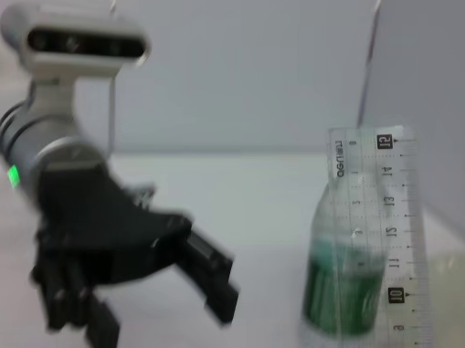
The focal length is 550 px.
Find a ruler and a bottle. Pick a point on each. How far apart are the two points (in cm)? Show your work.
Ruler: at (372, 161), depth ≈ 39.5 cm
Bottle: at (345, 270), depth ≈ 40.1 cm
Offset in the image plane ≈ 8.2 cm
Depth offset = 40.1 - 39.5 = 0.6 cm
Total distance = √(offset in the image plane² + depth offset²) = √(8.2² + 0.6²) = 8.2 cm
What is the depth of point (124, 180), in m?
0.74
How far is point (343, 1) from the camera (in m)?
0.84
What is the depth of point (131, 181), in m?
0.74
